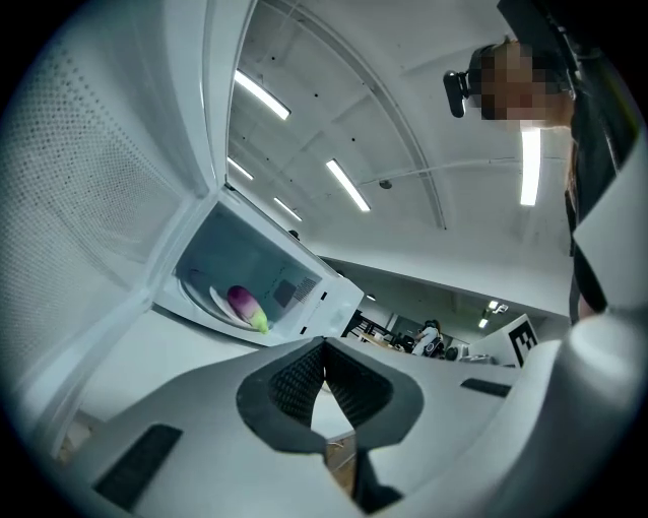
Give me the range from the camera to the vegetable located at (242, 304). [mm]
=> 267
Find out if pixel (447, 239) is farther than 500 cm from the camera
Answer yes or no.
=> No.
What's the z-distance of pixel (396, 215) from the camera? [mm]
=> 3732
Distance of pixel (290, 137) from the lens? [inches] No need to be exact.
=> 129
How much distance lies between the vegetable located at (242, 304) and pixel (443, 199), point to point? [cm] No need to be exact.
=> 351
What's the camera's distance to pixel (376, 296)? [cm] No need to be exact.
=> 504
